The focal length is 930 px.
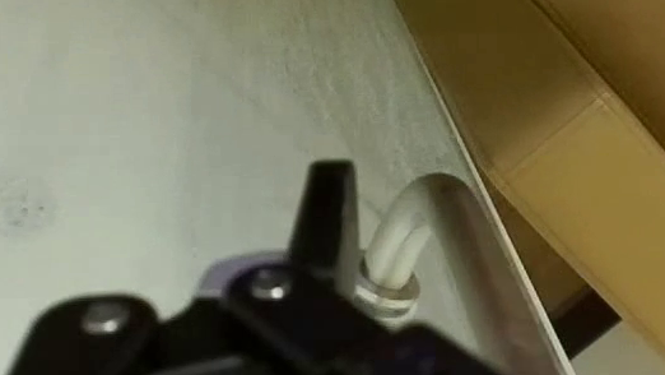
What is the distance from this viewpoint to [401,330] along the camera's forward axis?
0.101 m

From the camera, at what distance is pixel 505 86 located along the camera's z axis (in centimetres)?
65.1

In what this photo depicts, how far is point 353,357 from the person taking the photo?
97mm

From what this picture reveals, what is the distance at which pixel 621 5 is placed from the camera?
78.4 centimetres

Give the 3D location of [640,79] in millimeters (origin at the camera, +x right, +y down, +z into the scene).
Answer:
(280, -97, 821)

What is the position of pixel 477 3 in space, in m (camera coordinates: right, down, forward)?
(0.121, -0.154, 0.765)

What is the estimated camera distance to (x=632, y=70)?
0.816 m

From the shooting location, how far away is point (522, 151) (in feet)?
1.966

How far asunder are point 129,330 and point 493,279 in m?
0.160

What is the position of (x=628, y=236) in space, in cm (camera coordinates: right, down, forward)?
(20.4, 3.4, 63.1)

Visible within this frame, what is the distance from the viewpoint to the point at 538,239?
0.669m

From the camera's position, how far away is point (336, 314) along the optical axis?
113 millimetres

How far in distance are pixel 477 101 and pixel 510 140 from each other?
0.063m

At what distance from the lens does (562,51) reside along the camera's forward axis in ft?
2.095
